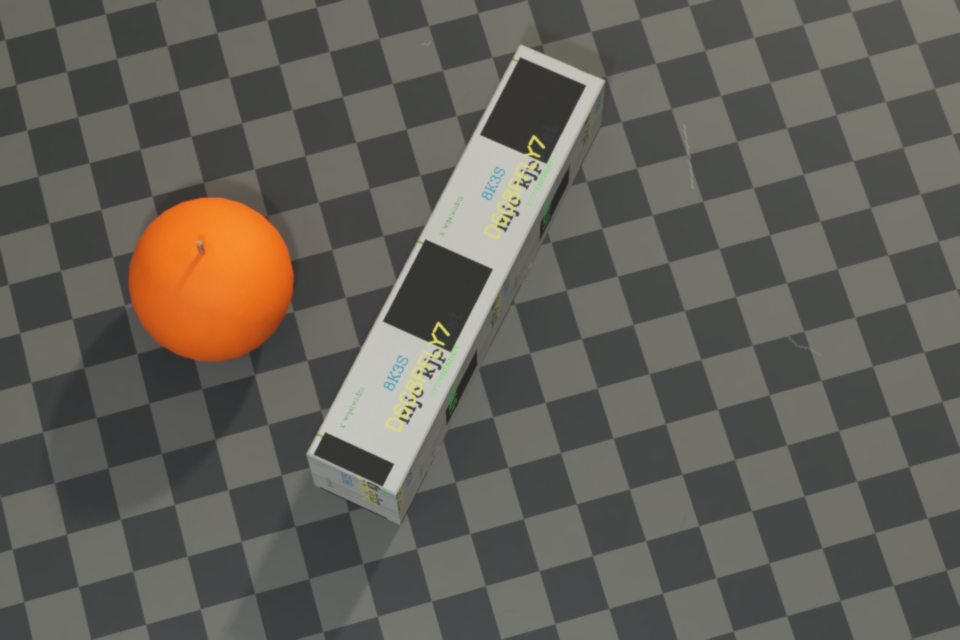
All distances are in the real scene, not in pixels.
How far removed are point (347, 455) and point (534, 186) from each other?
0.13 m

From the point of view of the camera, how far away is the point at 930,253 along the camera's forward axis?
946mm

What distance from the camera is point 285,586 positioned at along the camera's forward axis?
0.90 metres

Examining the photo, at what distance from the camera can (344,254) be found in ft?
3.11

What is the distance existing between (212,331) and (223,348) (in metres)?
0.01

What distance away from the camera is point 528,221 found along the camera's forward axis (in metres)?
0.90

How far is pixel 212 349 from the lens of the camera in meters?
0.90

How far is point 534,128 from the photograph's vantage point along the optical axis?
916 millimetres

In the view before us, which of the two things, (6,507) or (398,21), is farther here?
(398,21)

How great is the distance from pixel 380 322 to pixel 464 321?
0.03 meters

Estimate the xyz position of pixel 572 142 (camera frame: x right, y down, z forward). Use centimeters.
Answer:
(3.6, -7.0, 91.4)

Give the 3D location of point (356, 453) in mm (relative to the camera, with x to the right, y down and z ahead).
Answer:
(-46, 50, 872)

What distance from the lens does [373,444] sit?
2.865 feet

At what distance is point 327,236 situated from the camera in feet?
3.12

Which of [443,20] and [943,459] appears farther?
[443,20]

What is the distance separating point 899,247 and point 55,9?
36.8 cm

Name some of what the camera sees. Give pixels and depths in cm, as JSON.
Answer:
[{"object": "box", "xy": [457, 286], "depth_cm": 89.4}]
